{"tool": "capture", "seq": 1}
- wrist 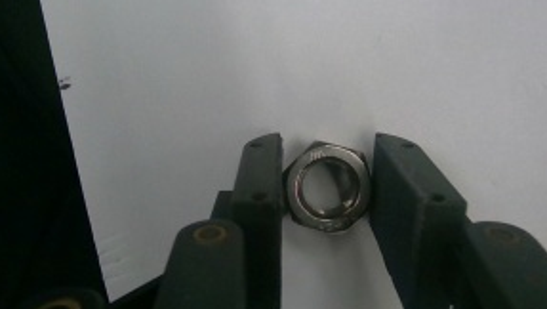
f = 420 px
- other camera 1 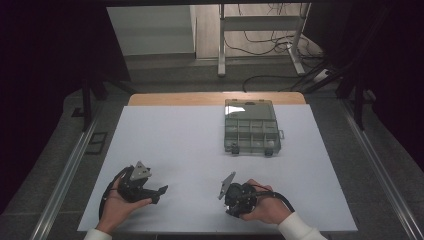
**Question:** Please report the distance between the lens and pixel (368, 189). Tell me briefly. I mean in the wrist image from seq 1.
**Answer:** 3.6in from the camera.

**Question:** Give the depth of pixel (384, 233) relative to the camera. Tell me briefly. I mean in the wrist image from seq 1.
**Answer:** Looks like 3.4in.

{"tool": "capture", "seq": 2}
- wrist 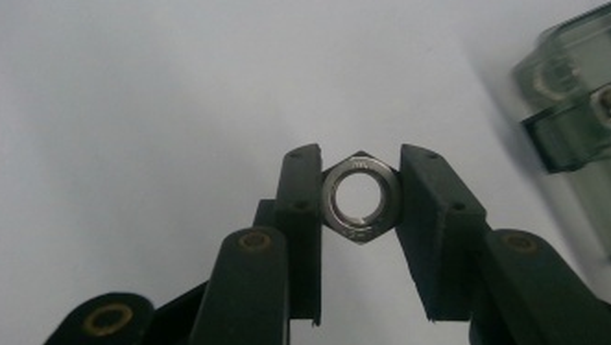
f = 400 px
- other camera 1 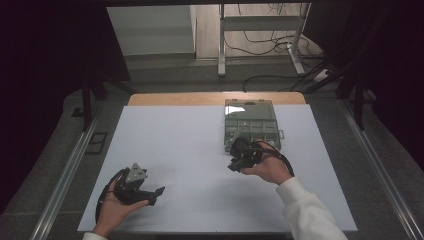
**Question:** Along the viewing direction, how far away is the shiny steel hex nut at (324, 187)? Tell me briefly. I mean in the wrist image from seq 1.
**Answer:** That's 3.8in.

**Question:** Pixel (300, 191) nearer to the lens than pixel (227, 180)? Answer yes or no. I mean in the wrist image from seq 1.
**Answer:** yes

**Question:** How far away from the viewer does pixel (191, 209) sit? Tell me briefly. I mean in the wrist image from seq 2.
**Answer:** It's about 7.3in away.

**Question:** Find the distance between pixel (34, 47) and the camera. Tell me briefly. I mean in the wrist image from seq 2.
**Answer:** Maybe 7.8in.

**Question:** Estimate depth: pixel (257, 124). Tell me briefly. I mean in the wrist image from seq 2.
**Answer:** It's 7.4in away.

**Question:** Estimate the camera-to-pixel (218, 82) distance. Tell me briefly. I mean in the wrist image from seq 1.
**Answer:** It's 4.5in away.

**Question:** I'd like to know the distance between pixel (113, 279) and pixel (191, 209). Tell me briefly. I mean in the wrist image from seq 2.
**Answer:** Around 1.8in.

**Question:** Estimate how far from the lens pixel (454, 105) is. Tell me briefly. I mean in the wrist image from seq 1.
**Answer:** 4.3in, roughly.

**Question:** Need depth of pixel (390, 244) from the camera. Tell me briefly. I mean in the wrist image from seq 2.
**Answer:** The camera is 7.0in from pixel (390, 244).

